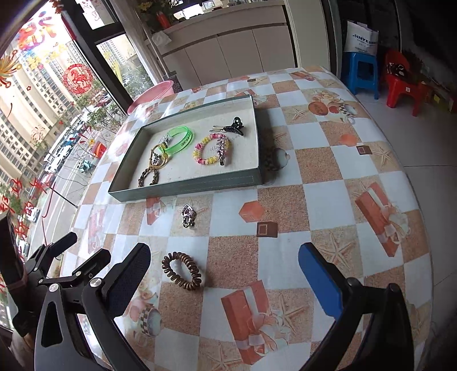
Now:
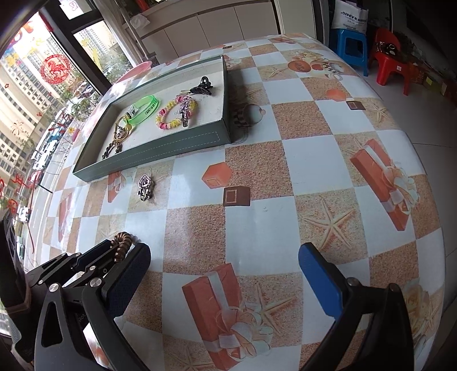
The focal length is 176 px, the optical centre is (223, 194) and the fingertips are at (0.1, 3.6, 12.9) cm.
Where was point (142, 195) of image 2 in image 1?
[185, 222]
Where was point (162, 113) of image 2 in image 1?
[199, 147]
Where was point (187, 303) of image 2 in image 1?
[224, 311]
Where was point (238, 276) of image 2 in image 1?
[267, 290]
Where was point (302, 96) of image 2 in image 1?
[320, 142]
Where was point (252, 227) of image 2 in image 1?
[278, 254]
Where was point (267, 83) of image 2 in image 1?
[291, 127]
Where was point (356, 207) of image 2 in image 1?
[356, 239]
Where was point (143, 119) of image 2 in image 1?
[179, 149]
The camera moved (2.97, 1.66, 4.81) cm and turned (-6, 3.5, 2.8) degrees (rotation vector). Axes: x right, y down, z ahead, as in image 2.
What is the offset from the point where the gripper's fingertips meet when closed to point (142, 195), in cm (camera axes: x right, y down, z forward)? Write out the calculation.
In image 1: (185, 222)
Lens distortion: too large to triangulate
Depth: about 19.3 cm
Right of the camera: about -9.6 cm
Down from the camera: about 0.0 cm
From the fingertips = (right, down, depth) - fingertips = (-9.6, 0.0, 19.3) - (0.1, 3.6, 12.9) = (-9.7, -3.6, 6.4) cm
If I closed now, would that point be between the fingertips? no
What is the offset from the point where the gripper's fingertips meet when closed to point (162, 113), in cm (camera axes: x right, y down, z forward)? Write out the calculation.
In image 1: (199, 147)
Lens distortion: too large to triangulate
Depth: about 25.0 cm
Right of the camera: about -9.8 cm
Down from the camera: about -13.2 cm
From the fingertips = (right, down, depth) - fingertips = (-9.8, -13.2, 25.0) - (0.1, 3.6, 12.9) = (-9.9, -16.8, 12.1) cm
If I closed now, would that point be between the fingertips? no
